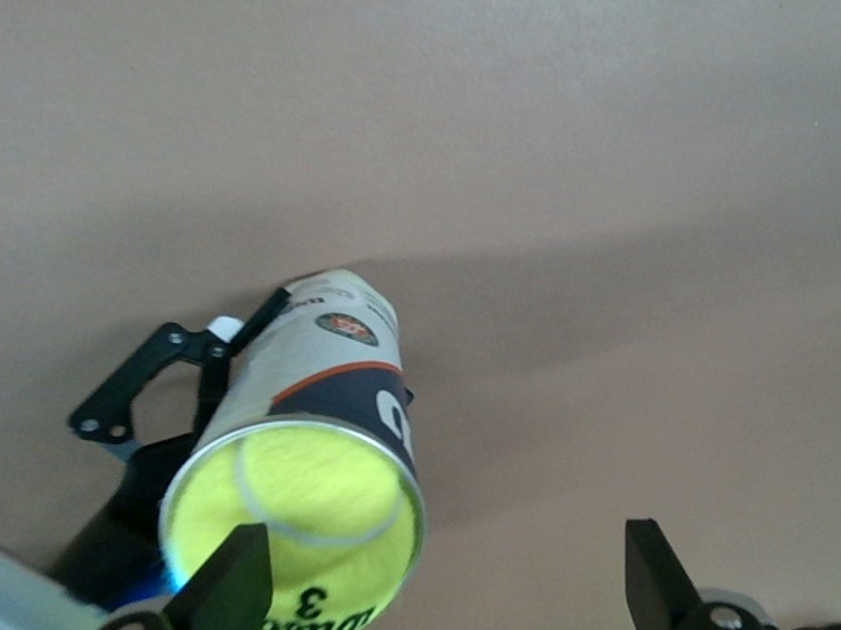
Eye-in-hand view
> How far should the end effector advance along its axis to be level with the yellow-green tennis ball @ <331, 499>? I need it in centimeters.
approx. 1.8cm
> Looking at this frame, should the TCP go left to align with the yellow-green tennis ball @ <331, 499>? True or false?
true
